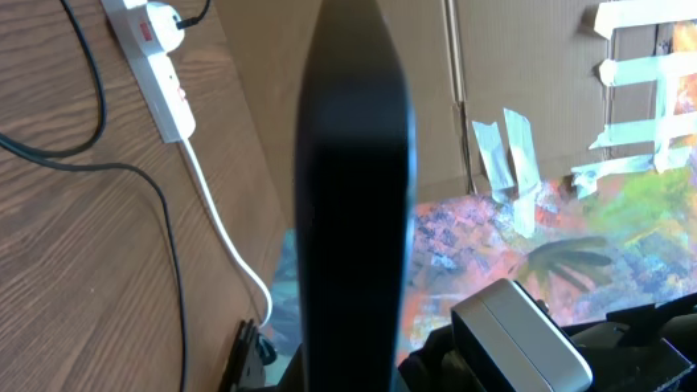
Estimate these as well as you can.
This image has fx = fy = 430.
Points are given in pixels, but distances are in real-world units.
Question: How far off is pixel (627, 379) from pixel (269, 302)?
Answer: Approximately 618 mm.

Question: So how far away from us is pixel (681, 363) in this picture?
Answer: Approximately 128 mm.

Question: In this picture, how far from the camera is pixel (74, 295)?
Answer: Approximately 332 mm.

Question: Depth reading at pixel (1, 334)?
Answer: Approximately 267 mm.

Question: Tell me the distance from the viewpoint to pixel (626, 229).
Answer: Approximately 1047 mm.

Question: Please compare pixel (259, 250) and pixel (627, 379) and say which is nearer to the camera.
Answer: Pixel (627, 379).

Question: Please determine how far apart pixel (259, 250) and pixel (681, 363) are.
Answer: Approximately 713 mm.

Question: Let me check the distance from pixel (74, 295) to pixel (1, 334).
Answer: Approximately 66 mm.

